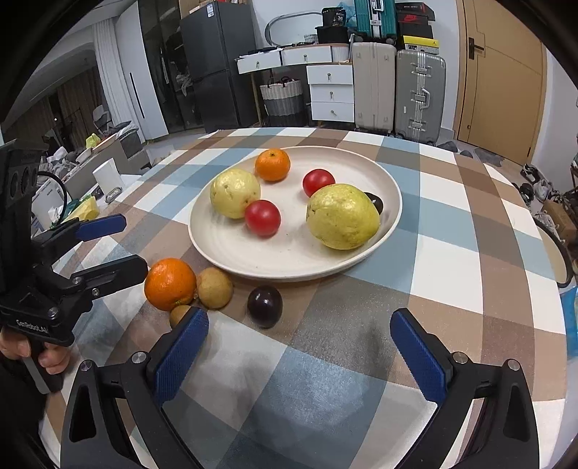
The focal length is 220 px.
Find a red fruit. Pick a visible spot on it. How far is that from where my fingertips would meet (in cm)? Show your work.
Where the fingertips would meet: at (301, 310), depth: about 12.9 cm
Red fruit: at (262, 214), depth: about 17.4 cm
Forward = object depth - fingertip depth = 17.4 - 12.9 = 4.5 cm
Right of the fingertips: about -3.1 cm
Down from the fingertips: about -6.5 cm
Distance = sqrt(forward^2 + right^2 + down^2) = sqrt(4.5^2 + (-3.1)^2 + (-6.5)^2) = 8.5 cm
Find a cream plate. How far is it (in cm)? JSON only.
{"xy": [289, 256], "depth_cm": 17.4}
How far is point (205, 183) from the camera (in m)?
0.285
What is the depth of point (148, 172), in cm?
37.9
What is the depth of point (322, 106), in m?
1.582
